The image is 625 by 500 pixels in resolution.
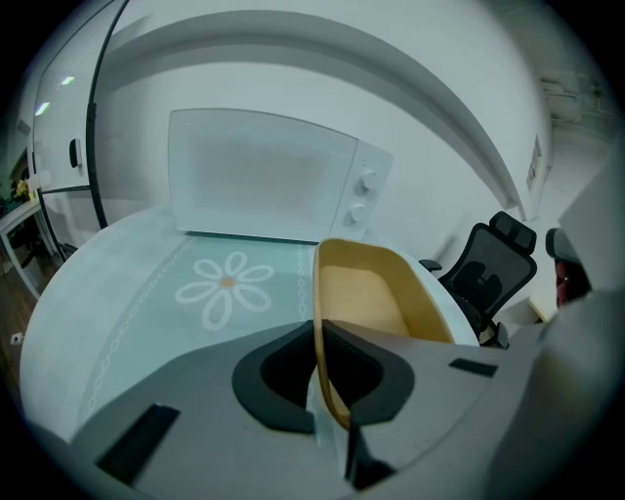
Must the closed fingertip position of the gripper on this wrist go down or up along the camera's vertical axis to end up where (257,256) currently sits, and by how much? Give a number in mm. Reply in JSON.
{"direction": "up", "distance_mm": 38}

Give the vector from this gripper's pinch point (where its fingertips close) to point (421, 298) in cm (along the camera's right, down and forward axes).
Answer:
(10.9, 0.1, 2.6)

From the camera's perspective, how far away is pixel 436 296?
0.997 ft

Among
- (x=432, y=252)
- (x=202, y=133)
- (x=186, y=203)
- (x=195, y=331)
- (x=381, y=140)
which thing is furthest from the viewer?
(x=432, y=252)

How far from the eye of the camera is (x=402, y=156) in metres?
0.580

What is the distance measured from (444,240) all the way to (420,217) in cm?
40.0

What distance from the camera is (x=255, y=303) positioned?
19.5 centimetres

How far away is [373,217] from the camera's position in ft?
2.416

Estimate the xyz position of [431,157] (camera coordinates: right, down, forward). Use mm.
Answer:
(620, -484, 586)

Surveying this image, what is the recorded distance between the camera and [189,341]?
123 millimetres

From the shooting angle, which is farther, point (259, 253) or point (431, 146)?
point (431, 146)

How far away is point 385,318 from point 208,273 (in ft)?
0.864

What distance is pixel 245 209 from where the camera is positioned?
0.268 metres

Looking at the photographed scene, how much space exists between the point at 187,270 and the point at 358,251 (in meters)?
0.270

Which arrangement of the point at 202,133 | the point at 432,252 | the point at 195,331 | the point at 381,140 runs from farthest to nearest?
the point at 432,252, the point at 381,140, the point at 202,133, the point at 195,331

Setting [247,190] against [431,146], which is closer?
[247,190]

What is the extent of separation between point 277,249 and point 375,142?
62.8 cm

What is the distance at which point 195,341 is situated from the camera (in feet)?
0.414

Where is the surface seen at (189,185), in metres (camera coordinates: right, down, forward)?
(-0.229, -0.118, 0.212)

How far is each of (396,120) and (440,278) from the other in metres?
1.034

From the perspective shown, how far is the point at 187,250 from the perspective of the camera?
23.6cm

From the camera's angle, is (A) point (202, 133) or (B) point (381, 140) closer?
(A) point (202, 133)

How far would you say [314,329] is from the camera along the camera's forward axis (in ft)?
0.320

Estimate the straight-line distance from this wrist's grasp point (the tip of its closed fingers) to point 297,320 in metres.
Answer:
0.098

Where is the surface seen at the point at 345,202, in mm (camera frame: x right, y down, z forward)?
(67, -99, 307)

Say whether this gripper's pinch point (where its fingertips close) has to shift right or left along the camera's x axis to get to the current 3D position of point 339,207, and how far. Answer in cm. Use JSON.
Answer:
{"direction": "right", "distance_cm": 4.7}

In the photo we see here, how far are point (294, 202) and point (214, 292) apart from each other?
21.3 cm
